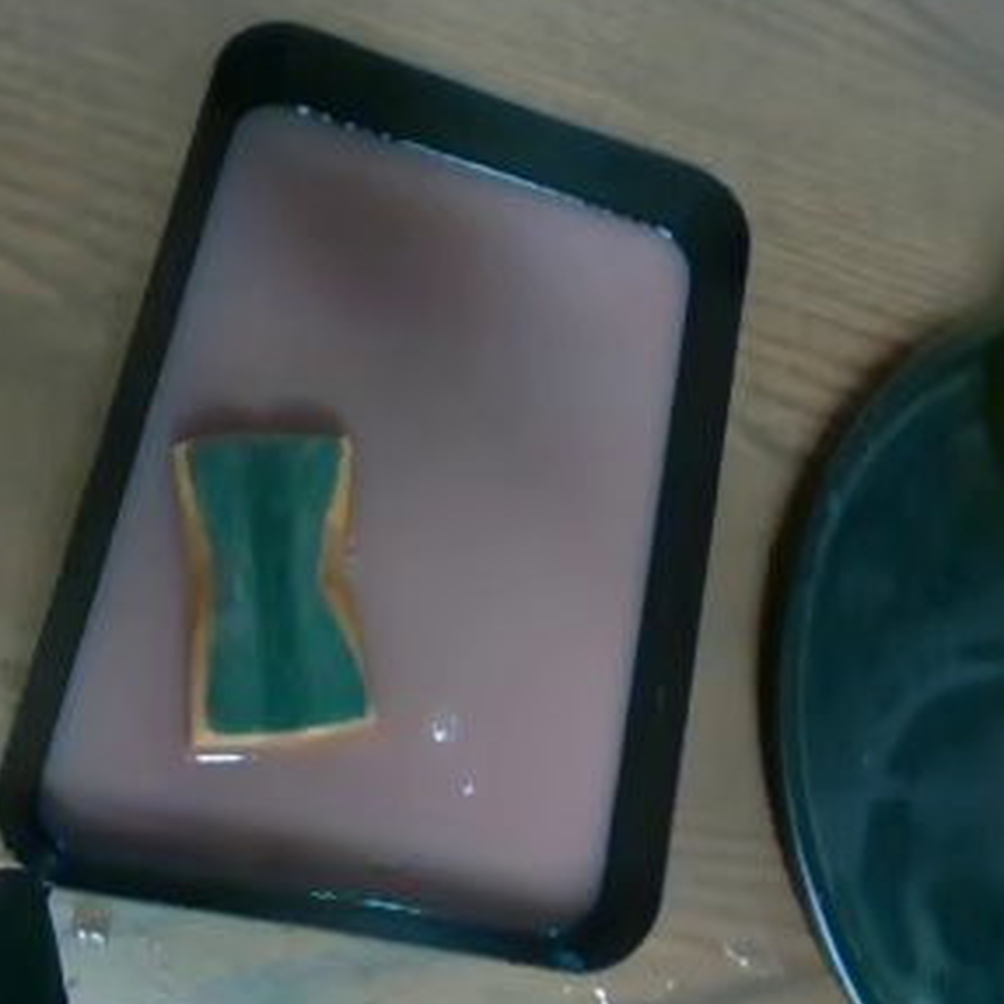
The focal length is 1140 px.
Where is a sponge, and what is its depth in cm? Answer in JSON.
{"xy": [274, 589], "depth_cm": 33.1}
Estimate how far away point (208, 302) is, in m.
0.366
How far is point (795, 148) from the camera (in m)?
0.462
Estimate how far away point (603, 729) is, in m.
0.378
